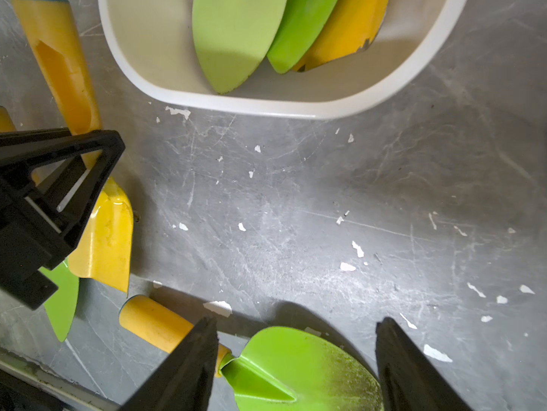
The yellow handle near 147,319 on the left side of the tool?
Yep
How deep is the yellow handle near 147,319 relative to the fingertips, in the gripper's pointing direction?
About 6.7 cm, forward only.
